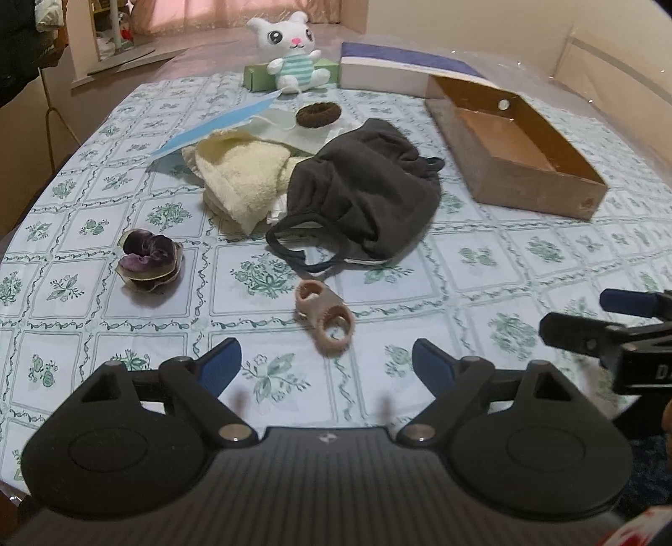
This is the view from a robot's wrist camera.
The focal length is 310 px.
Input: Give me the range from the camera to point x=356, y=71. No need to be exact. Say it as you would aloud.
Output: Fifty-five centimetres
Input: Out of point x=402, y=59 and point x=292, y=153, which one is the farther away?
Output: Point x=402, y=59
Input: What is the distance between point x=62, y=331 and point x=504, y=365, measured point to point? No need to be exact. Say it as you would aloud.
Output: Thirty-seven centimetres
